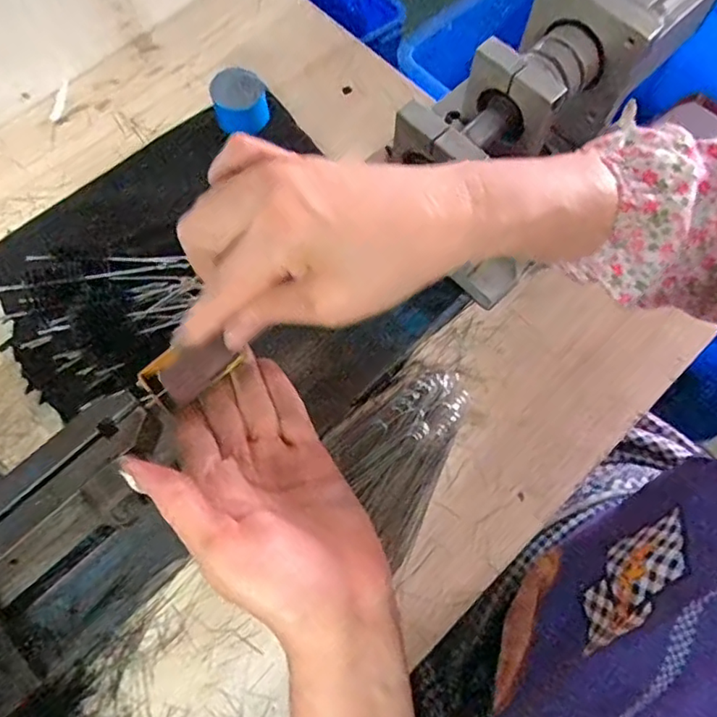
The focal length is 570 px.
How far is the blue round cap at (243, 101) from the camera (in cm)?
52.6
